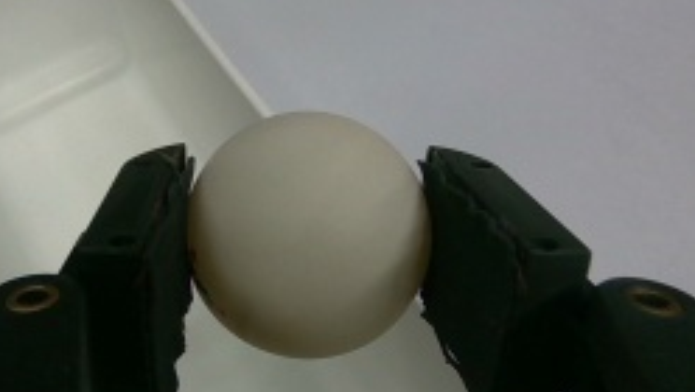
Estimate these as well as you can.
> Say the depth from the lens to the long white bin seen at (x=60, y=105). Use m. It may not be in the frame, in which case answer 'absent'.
roughly 0.279 meters
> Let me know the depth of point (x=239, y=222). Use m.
roughly 0.088 meters
